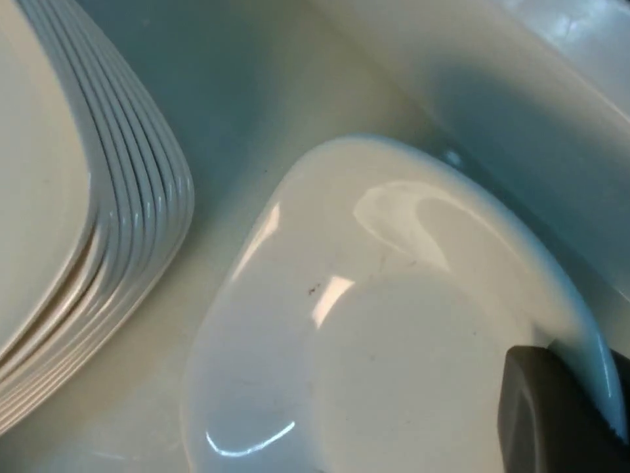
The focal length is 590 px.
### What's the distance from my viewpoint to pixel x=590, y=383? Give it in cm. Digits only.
10.1

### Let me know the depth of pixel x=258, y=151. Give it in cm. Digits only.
30.4

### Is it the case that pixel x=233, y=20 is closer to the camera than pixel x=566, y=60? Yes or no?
No.

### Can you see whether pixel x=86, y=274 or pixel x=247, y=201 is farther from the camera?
pixel x=247, y=201

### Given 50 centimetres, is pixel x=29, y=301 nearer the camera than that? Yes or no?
Yes.

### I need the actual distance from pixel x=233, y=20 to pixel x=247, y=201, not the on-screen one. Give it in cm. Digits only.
9.7

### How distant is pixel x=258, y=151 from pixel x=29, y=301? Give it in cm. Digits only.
12.8

